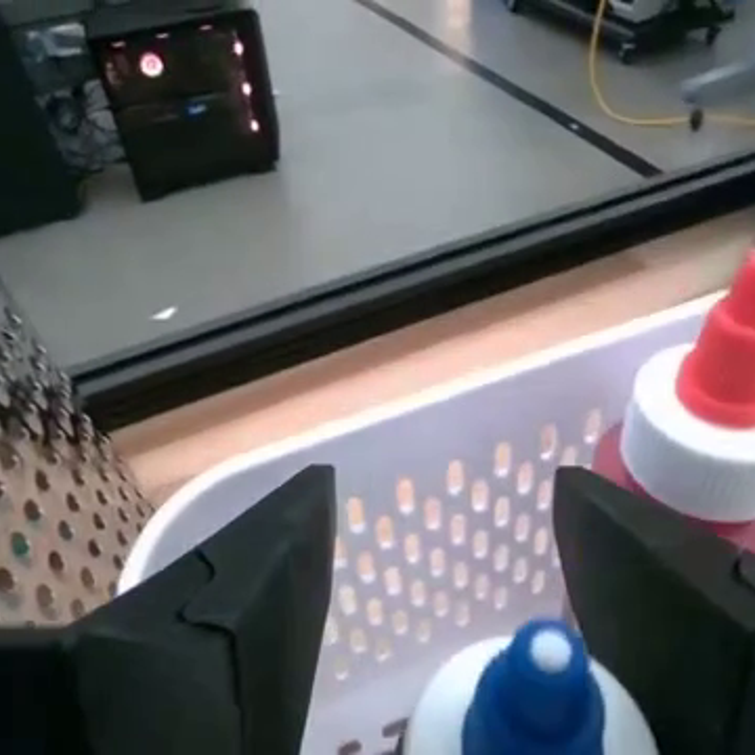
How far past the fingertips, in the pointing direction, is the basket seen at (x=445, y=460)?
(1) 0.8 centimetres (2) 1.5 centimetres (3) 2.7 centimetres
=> (3) 2.7 centimetres
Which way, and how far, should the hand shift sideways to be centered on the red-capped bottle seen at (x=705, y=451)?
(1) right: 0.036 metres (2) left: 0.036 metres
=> (1) right: 0.036 metres
